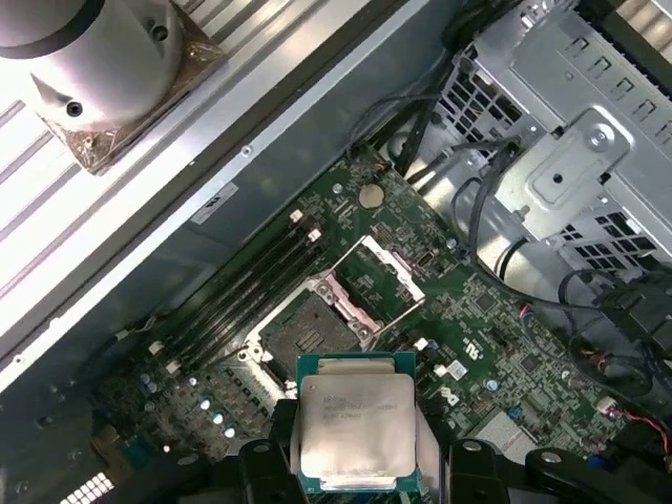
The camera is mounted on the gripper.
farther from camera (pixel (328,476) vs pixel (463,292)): pixel (463,292)
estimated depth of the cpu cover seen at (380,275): 13.0 in
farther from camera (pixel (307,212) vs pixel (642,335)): pixel (307,212)
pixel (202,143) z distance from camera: 14.5 in
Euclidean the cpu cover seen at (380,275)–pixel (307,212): 3.0 in
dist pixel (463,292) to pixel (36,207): 14.9 in
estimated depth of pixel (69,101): 12.9 in
